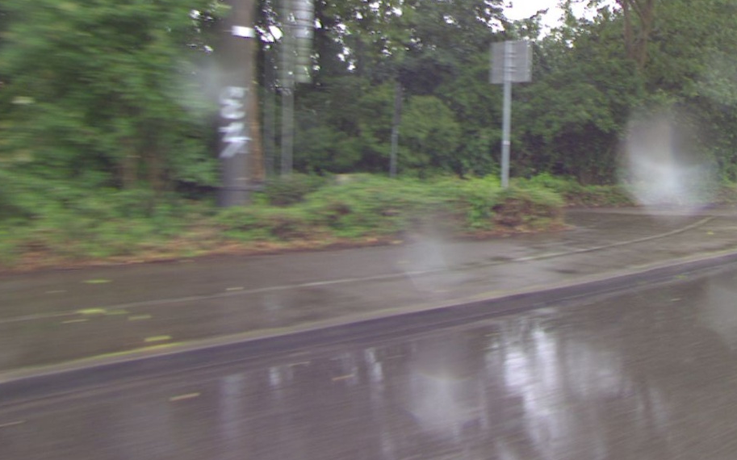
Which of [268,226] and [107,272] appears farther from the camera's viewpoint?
[268,226]

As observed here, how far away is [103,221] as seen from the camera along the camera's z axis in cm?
972

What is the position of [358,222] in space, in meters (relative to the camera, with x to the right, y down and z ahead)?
(-0.12, -0.12, 11.50)

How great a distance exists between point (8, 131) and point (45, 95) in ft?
2.08

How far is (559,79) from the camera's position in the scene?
23102 millimetres

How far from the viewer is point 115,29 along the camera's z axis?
33.2 ft

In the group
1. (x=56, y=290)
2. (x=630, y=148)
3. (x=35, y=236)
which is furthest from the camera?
(x=630, y=148)

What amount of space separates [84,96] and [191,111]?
4.69 feet

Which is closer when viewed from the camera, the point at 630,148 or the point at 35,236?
the point at 35,236

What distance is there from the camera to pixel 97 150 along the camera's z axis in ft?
33.7

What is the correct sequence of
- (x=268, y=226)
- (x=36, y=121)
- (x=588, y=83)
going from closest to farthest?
(x=36, y=121)
(x=268, y=226)
(x=588, y=83)

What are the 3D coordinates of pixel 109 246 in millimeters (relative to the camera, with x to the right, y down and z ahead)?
(-2885, 161, 9262)

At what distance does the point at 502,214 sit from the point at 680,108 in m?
15.5

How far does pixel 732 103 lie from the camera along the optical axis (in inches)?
1100

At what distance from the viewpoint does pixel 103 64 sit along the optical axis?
33.3 ft

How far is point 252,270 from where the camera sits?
8.76m

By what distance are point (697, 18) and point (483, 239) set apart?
54.6ft

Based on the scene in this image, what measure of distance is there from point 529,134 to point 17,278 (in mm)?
17454

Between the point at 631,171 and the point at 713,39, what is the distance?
5847 mm

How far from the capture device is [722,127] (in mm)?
27924

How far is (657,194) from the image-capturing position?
22622 mm

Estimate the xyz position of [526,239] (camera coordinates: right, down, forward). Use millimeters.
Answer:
(2397, 126, 11966)
